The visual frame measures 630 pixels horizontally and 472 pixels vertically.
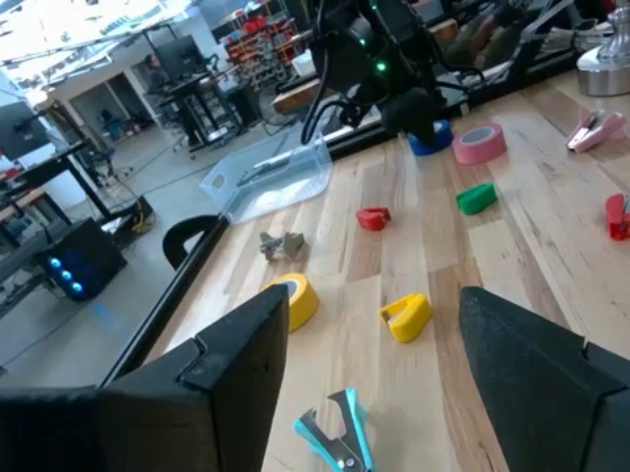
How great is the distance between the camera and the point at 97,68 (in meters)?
4.794

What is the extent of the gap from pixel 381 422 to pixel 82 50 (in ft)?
18.180

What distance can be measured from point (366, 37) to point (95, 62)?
206.34 inches

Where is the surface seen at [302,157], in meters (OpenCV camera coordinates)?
(-0.018, -0.118, 0.648)

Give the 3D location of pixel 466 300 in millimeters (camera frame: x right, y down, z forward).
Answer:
(38, 16, 103)

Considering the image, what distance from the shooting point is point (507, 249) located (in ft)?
1.165

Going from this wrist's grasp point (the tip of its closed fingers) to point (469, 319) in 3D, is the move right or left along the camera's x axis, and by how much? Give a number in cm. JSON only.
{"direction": "right", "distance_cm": 2.1}

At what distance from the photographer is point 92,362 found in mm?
2509

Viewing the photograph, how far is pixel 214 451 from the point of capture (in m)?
0.061

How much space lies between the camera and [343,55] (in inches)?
18.12

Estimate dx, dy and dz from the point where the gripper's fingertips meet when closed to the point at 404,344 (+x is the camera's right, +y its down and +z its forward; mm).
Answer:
(52, 62, 211)

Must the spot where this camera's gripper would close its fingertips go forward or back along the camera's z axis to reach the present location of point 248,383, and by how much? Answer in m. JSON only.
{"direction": "back", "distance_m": 0.035}

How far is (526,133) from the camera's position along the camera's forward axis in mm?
521

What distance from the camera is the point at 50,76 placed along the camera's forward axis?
4.576 m

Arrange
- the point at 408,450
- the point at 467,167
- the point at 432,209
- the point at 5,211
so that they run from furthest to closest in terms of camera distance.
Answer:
the point at 5,211 → the point at 467,167 → the point at 432,209 → the point at 408,450

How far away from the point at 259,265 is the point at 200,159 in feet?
15.969

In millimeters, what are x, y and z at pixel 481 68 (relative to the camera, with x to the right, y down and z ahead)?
(279, -281, 698)

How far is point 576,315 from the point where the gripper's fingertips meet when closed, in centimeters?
22.6

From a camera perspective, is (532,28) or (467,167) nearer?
(467,167)

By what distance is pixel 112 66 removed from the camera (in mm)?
4861

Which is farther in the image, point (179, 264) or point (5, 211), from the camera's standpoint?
point (5, 211)

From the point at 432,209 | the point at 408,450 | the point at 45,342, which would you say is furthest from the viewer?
the point at 45,342

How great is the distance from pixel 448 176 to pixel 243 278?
0.284 m

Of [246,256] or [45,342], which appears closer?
[246,256]

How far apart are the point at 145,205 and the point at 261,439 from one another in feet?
15.092

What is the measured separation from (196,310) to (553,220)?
399 millimetres

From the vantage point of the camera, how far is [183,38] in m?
4.982
